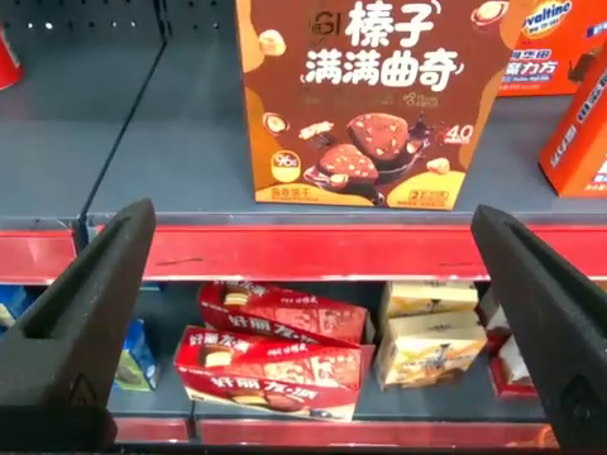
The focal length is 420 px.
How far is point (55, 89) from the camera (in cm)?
41.2
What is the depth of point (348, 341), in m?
0.534
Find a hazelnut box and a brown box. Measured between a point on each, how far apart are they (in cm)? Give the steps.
Hazelnut box: at (287, 377), depth ≈ 51.8 cm
Brown box: at (431, 346), depth ≈ 52.8 cm
Difference in the image plane ≈ 18.7 cm
Depth difference = 52.8 − 51.8 = 1.0 cm
Distance = √(difference in the image plane² + depth difference²) = √(18.7² + 1.0²) = 18.7 cm
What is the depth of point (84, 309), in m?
0.082
